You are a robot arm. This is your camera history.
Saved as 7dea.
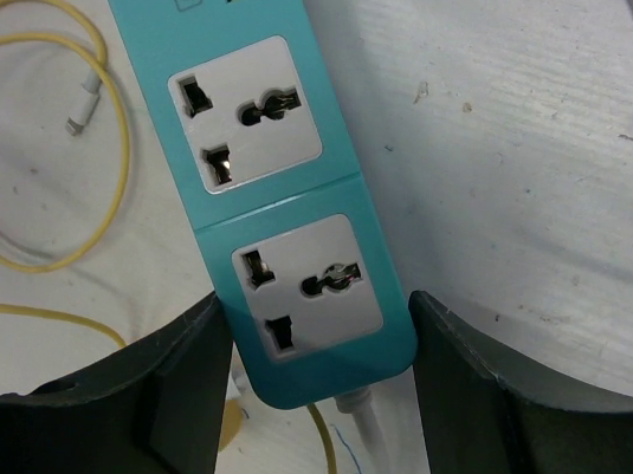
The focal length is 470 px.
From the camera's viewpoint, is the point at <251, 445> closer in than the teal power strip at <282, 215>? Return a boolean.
False
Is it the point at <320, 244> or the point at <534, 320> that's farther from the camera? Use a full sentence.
Of the point at <320, 244> and the point at <534, 320>, the one sitting further away is the point at <534, 320>.
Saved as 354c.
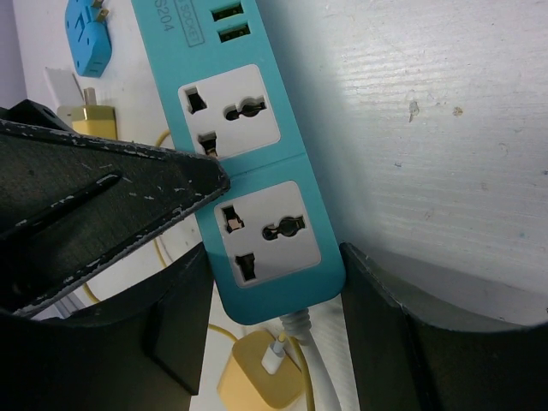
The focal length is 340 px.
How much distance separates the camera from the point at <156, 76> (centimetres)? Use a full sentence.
The z-distance from the camera to the point at <156, 76> is 13.2 cm.
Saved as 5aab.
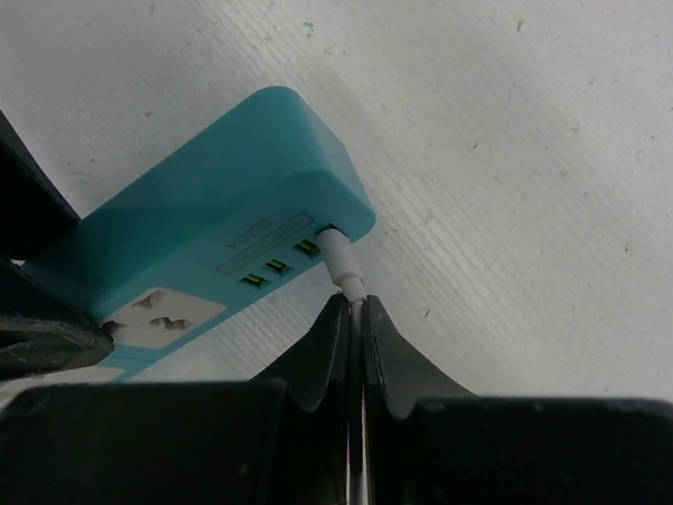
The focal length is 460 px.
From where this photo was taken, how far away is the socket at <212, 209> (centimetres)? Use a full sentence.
The camera sees the socket at <212, 209> at a depth of 12.4 cm.
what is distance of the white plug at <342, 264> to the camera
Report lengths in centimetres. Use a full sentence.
The distance from the camera to the white plug at <342, 264> is 13.6 cm.
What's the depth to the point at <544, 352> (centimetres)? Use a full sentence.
Judging by eye, the point at <544, 352> is 19.9 cm from the camera.
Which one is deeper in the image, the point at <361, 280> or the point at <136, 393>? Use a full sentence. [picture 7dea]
Looking at the point at <136, 393> and the point at <361, 280>, the one further back is the point at <361, 280>.
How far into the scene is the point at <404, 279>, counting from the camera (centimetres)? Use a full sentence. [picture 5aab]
Measured from the camera, the point at <404, 279> is 19.8 cm away.
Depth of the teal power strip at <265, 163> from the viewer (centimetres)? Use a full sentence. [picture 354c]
The teal power strip at <265, 163> has a depth from the camera of 12.8 cm.
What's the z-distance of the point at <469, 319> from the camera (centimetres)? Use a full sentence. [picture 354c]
The point at <469, 319> appears at a camera distance of 6.7 cm.
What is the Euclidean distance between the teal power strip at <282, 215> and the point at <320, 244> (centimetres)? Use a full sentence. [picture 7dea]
In the real scene, the teal power strip at <282, 215> and the point at <320, 244> are separated by 1.2 cm, point to point.
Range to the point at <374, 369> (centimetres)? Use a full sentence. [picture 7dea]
From where the picture was taken, the point at <374, 369> is about 12.5 cm away.
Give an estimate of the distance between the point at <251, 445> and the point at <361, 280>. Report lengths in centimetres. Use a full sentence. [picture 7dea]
The distance separating the point at <251, 445> and the point at <361, 280> is roughly 10.8 cm.
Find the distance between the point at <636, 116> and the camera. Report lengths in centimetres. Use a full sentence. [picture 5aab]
Relative to the camera, the point at <636, 116> sits at a depth of 19.0 cm.
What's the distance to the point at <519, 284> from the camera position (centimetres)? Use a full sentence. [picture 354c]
The distance between the camera and the point at <519, 284> comes out to 10.6 cm.
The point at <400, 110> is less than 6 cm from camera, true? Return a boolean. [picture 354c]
False
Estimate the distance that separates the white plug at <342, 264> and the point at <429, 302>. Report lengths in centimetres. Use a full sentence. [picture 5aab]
The segment joining the white plug at <342, 264> and the point at <429, 302> has a length of 7.6 cm.
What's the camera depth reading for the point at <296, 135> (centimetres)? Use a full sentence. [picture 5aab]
Looking through the camera, the point at <296, 135> is about 12.2 cm away.
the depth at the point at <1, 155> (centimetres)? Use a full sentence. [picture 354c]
The depth of the point at <1, 155> is 10.3 cm.
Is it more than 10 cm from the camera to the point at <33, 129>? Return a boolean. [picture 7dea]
True
